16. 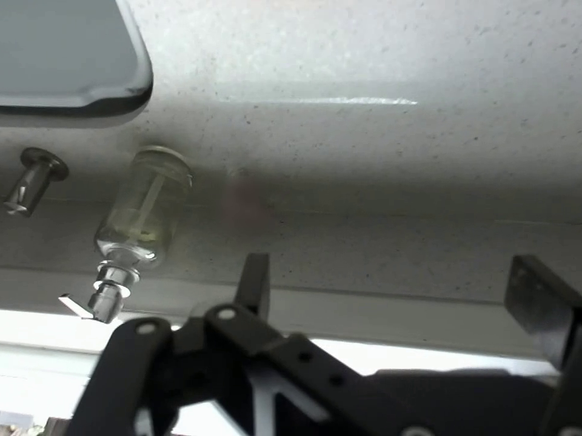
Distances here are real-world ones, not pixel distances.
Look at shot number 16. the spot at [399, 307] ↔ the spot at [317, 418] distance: 39 cm
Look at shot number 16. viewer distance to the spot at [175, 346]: 11 cm
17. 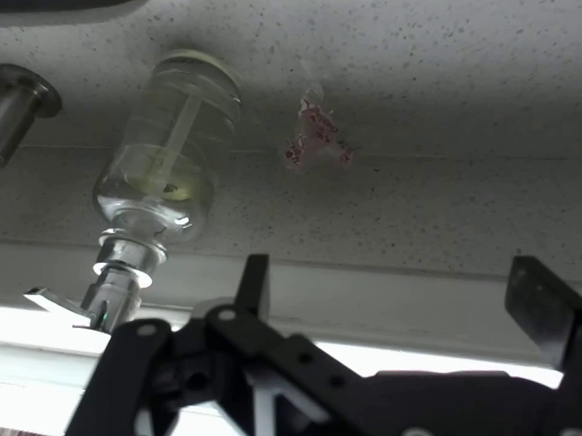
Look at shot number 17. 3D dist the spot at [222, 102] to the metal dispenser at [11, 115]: 17 cm
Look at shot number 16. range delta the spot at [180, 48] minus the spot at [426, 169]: -7 cm
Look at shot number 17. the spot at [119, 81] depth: 35 cm
